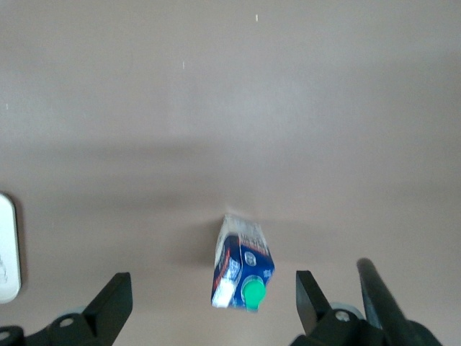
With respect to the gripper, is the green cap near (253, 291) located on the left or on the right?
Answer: Should be right.
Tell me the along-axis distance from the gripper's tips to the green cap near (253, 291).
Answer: Roughly 7.5 inches.
